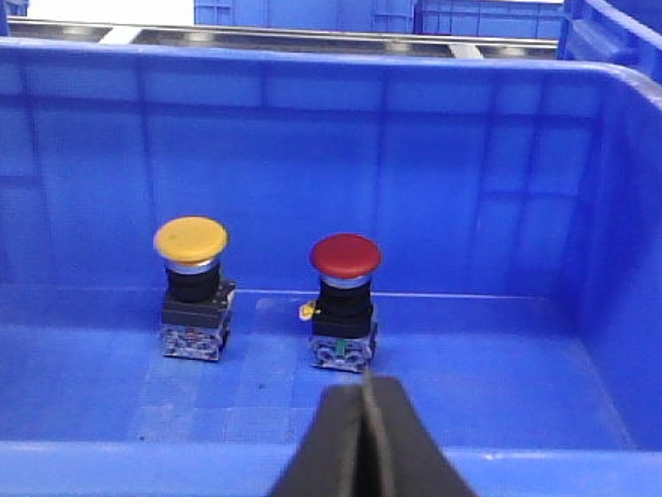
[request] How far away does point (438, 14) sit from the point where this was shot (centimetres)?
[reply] around 182.5cm
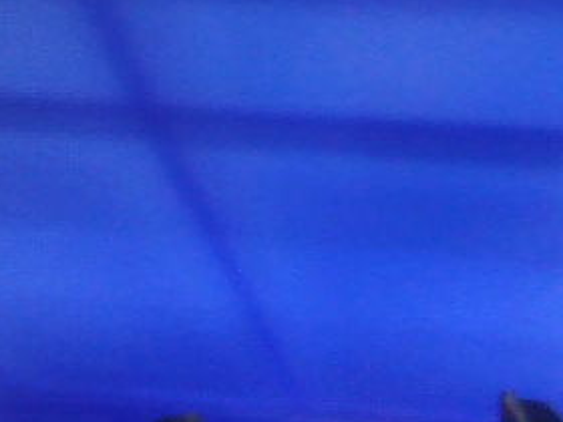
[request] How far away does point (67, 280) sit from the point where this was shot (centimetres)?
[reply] around 15.9cm
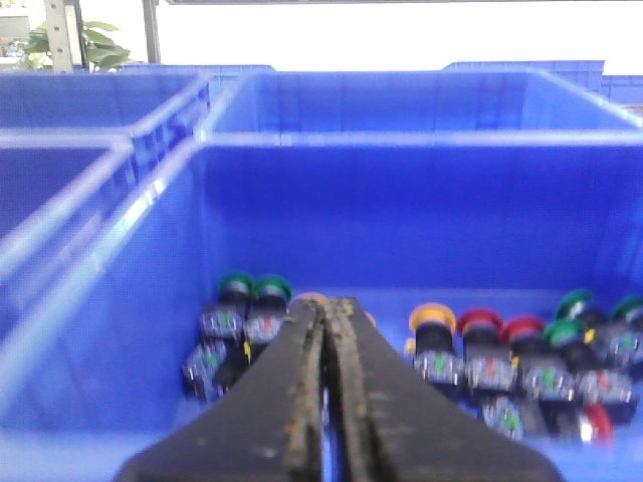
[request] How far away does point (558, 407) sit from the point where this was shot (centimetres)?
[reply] around 34.2cm
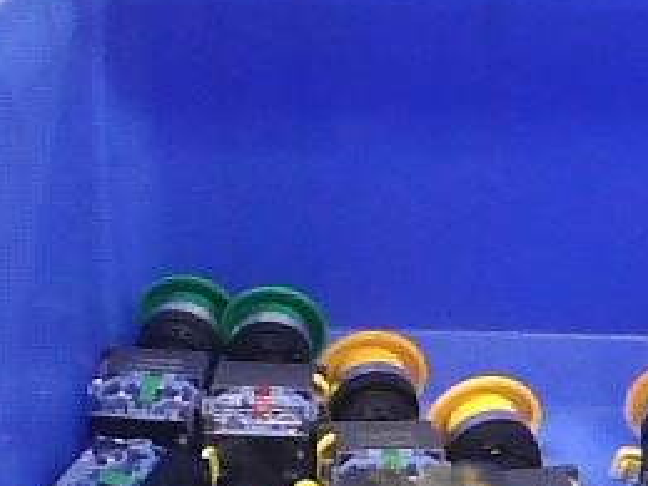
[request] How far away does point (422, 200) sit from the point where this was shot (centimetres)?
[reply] around 44.7cm
